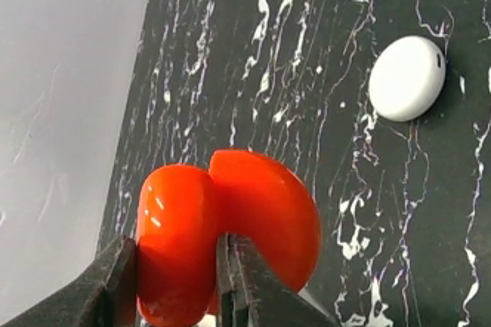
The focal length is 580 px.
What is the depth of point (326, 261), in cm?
38.4
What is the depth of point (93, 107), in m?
0.897
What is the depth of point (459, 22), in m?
0.325
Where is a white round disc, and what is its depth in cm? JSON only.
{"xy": [408, 71], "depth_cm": 32.8}
